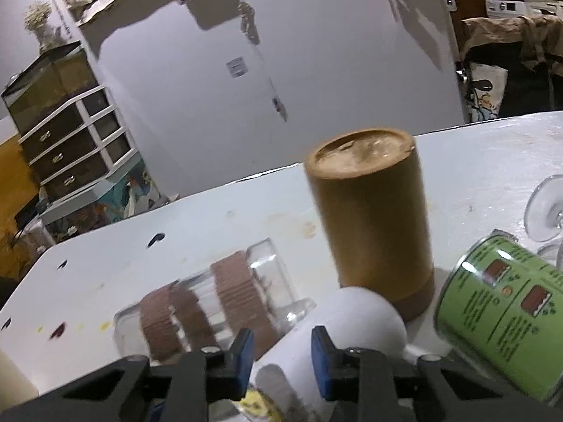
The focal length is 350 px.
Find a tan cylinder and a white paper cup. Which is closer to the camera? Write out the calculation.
Tan cylinder: at (365, 180), depth ≈ 17.6 cm
White paper cup: at (4, 390), depth ≈ 25.8 cm
Compare the depths: 17.6 < 25.8
Closer to the camera: tan cylinder
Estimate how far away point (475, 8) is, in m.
2.17
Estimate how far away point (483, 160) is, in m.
0.36
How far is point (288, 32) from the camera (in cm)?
90.1
